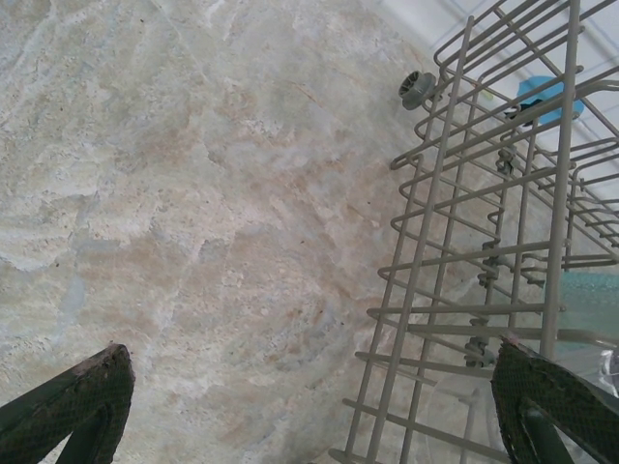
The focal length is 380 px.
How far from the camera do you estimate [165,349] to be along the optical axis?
8.82 inches

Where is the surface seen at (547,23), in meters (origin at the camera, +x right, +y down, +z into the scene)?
(0.240, -0.211, 0.376)

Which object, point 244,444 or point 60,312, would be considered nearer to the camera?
point 60,312

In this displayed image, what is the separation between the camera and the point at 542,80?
432 millimetres

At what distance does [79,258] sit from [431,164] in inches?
11.76

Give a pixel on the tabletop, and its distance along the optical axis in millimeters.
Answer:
[194,194], 251 millimeters

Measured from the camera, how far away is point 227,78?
28.0 centimetres

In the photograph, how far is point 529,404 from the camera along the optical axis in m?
0.081

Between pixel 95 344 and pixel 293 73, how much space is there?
242mm

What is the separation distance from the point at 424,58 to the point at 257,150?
0.233m

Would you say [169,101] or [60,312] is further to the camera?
[169,101]

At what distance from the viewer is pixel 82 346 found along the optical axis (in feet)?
0.671

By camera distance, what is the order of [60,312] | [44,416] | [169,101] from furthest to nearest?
[169,101] > [60,312] > [44,416]

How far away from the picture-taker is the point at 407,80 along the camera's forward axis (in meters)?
0.349

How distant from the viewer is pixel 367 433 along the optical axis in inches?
10.90

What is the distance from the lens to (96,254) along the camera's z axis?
0.217m

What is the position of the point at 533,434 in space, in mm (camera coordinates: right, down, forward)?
(49, 44, 81)

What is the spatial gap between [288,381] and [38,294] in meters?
0.158
